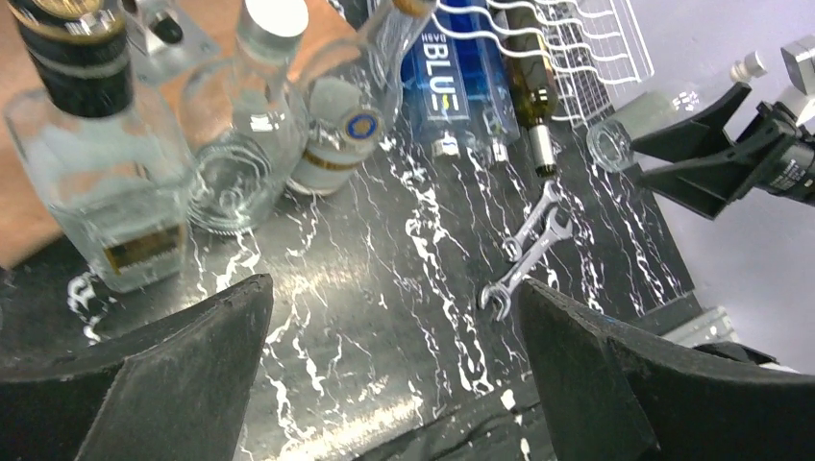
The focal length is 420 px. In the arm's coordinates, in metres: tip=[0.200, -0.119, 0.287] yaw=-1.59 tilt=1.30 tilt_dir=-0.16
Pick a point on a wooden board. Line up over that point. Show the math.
Wooden board: at (29, 230)
Spot straight below the gripper: (258, 354)
Error right in the picture ~ -0.186 m
Error up in the picture ~ 0.081 m
Picture right, in the arm's axes = (cos(yaw), sin(yaw)) = (cos(-1.59), sin(-1.59)) = (-0.019, -1.000)
Picture up, in the arm's axes = (-sin(yaw), cos(yaw)) = (1.000, -0.019)
Move = error right * picture right + error up * picture up = -0.186 * (-0.019, -1.000) + 0.081 * (1.000, -0.019) = (0.085, 0.184) m
New position = tip + move = (0.200, -0.119) + (0.085, 0.184) = (0.285, 0.065) m
Length of the move = sqrt(0.085**2 + 0.184**2) = 0.203 m
Lined up already (within 0.02 m)? 0.203 >= 0.02, so no
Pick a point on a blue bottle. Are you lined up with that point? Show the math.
Blue bottle: at (496, 129)
Spot straight below the gripper: (258, 354)
Error right in the picture ~ 0.238 m
Error up in the picture ~ 0.277 m
Picture right, in the arm's axes = (cos(yaw), sin(yaw)) = (cos(-1.59), sin(-1.59)) = (-0.019, -1.000)
Picture up, in the arm's axes = (-sin(yaw), cos(yaw)) = (1.000, -0.019)
Move = error right * picture right + error up * picture up = 0.238 * (-0.019, -1.000) + 0.277 * (1.000, -0.019) = (0.272, -0.243) m
New position = tip + move = (0.200, -0.119) + (0.272, -0.243) = (0.472, -0.362) m
Length of the move = sqrt(0.272**2 + (-0.243)**2) = 0.365 m
Lined up (within 0.02 m)? 0.365 >= 0.02, so no
